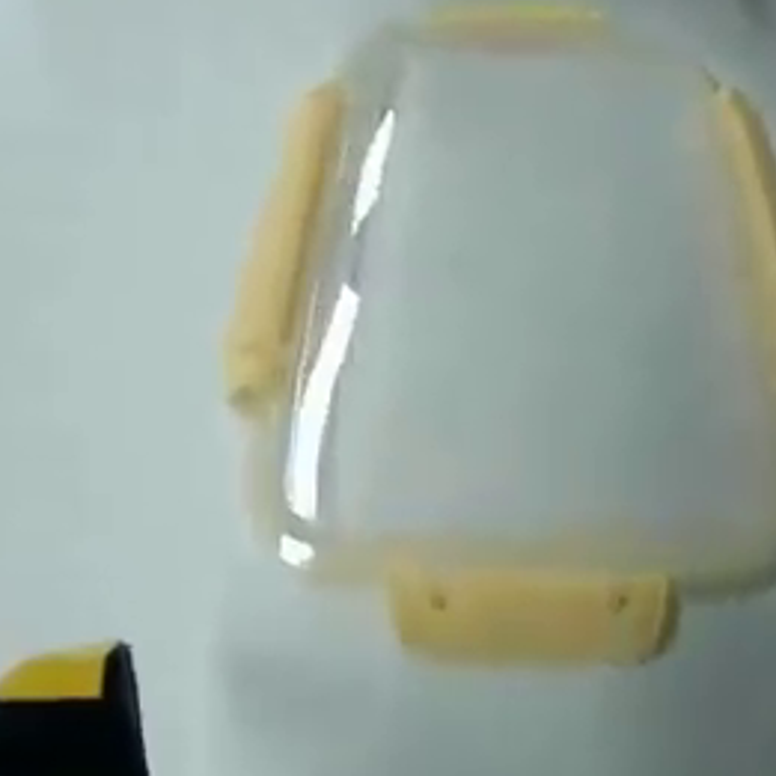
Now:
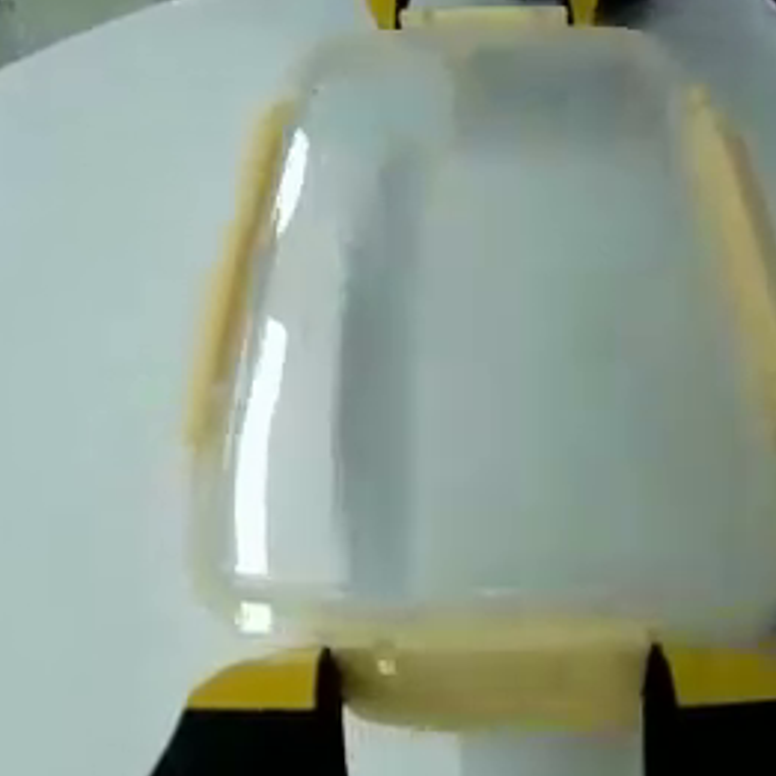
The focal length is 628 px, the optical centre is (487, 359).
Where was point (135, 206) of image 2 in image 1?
[167, 80]
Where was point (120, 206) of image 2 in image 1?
[152, 79]
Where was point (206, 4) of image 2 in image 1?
out of view
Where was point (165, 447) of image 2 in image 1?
[146, 323]
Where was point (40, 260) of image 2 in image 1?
[60, 125]
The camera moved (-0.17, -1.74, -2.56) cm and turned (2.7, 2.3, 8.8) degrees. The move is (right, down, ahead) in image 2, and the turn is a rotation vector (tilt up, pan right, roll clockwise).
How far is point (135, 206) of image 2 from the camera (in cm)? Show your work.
Same point in image 1: (167, 80)
Lens distortion: too large to triangulate
Depth ~ 26.2 cm
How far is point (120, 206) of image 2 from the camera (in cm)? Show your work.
Same point in image 1: (152, 79)
Lens distortion: too large to triangulate
Depth ~ 26.3 cm
